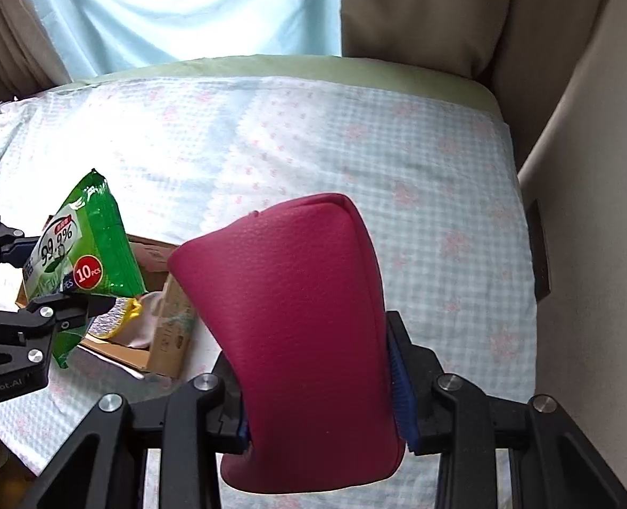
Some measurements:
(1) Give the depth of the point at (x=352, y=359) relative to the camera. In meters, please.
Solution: 0.090 m.
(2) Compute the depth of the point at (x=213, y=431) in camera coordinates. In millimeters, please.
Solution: Approximately 68 mm.
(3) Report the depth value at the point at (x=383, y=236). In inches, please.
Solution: It's roughly 18.9 in from the lens.
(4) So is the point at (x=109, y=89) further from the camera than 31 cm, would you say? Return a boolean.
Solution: true
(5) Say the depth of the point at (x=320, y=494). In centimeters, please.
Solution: It's roughly 33.0 cm from the lens.
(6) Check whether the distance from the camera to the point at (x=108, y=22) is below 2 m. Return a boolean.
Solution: true
